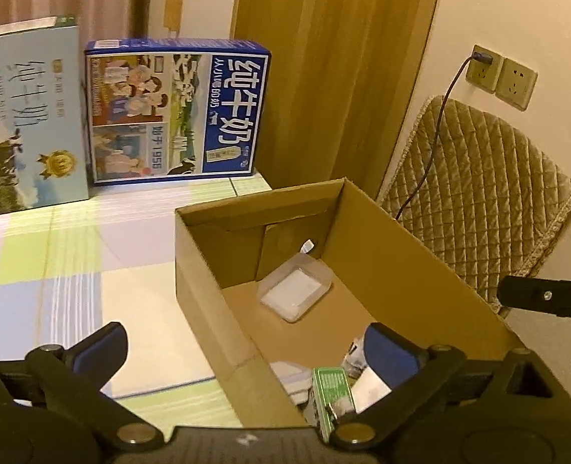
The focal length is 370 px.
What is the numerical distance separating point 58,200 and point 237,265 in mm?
303

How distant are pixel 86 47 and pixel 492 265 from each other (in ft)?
2.650

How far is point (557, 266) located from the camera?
61.8 cm

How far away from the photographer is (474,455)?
50mm

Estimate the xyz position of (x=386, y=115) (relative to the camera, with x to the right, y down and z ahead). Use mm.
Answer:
(256, -288, 883)

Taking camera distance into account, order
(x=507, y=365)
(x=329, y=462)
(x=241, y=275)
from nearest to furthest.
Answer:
(x=329, y=462), (x=507, y=365), (x=241, y=275)

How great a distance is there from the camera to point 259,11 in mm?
570

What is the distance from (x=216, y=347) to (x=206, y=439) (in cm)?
26.4

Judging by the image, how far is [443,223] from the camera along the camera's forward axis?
2.560 ft

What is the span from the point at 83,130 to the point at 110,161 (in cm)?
8.4

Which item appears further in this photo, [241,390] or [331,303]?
[331,303]

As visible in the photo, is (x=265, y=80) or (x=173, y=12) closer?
(x=265, y=80)

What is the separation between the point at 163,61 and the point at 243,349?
1.365 feet

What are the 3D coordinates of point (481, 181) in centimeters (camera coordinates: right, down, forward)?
(40.6, -10.2, 69.1)

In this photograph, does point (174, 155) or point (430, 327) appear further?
point (174, 155)

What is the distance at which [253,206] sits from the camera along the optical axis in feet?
1.244

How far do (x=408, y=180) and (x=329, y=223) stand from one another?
1.506 feet

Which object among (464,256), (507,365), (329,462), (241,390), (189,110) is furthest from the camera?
(464,256)

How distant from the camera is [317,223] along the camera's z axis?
1.497 ft

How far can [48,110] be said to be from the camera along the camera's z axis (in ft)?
1.313

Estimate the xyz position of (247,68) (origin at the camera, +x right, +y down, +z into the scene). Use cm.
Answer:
(-5.3, -24.8, 52.7)

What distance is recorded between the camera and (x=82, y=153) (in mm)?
466

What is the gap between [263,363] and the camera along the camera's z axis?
22.3cm
